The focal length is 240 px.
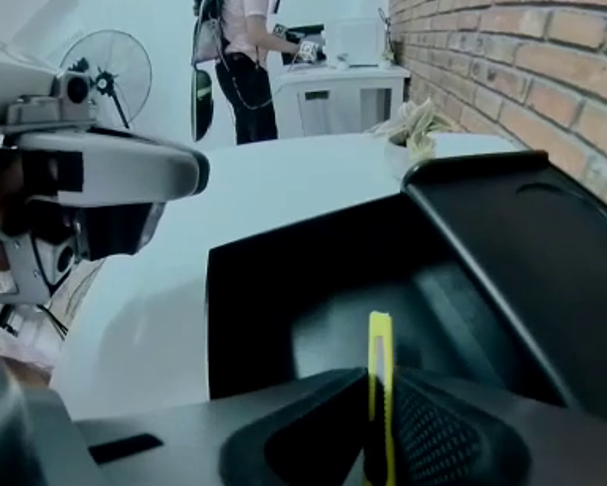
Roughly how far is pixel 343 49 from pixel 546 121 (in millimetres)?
1090

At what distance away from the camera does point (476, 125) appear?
42.5 centimetres

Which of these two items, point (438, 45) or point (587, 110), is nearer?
point (587, 110)

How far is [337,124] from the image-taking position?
1.918 m

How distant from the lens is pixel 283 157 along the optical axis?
1.220 feet

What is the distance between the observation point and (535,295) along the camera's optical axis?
6.5 cm

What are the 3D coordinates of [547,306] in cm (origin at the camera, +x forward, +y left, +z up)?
(6.0, -9.5, -2.5)

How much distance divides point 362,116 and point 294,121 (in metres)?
0.885

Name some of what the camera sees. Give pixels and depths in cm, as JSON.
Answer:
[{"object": "raised lid", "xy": [606, 315], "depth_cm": 4.4}]

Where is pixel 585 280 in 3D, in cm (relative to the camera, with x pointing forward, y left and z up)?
(5.8, -12.7, -1.7)

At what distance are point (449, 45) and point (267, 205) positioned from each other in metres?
0.714

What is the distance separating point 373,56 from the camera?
986 mm

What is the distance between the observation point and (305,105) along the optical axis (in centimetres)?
114.8

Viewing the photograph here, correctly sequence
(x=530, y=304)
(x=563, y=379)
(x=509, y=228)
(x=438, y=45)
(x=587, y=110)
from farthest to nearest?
1. (x=438, y=45)
2. (x=587, y=110)
3. (x=509, y=228)
4. (x=530, y=304)
5. (x=563, y=379)

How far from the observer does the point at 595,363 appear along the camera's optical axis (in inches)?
1.46

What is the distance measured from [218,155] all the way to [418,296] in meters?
0.406

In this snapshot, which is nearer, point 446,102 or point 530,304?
point 530,304

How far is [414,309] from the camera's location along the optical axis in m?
0.154
